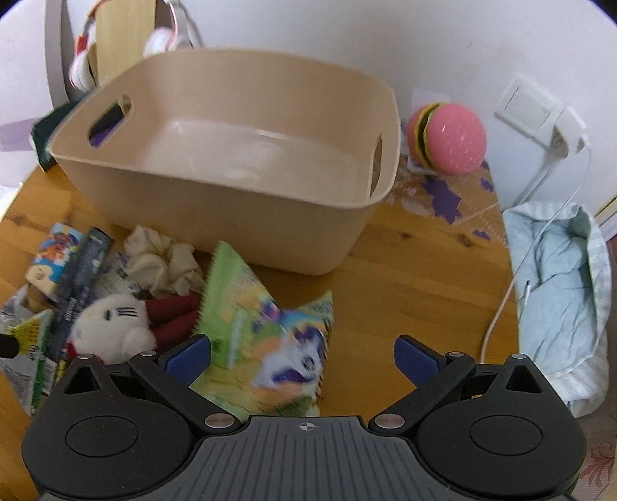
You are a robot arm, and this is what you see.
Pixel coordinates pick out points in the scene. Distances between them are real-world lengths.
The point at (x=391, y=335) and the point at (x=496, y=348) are 10.0 cm apart.
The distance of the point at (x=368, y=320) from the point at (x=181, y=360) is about 17.5 cm.
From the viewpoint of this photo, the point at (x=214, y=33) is 28.4 cm away.
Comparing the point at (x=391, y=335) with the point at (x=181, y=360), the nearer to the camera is the point at (x=181, y=360).
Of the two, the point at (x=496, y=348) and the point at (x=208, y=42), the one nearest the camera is the point at (x=496, y=348).
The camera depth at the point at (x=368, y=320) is 23.9 cm.
